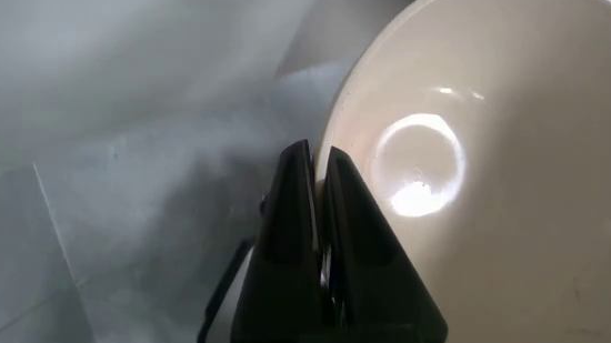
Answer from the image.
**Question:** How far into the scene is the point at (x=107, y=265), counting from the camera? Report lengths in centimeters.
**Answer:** 62.7

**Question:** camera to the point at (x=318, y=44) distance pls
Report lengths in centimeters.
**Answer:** 60.0

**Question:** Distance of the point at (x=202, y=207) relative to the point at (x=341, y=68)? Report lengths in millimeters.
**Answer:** 393

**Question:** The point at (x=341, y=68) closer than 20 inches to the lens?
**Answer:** nope

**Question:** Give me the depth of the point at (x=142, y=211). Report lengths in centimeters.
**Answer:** 64.5

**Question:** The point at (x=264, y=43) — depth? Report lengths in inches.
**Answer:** 13.8

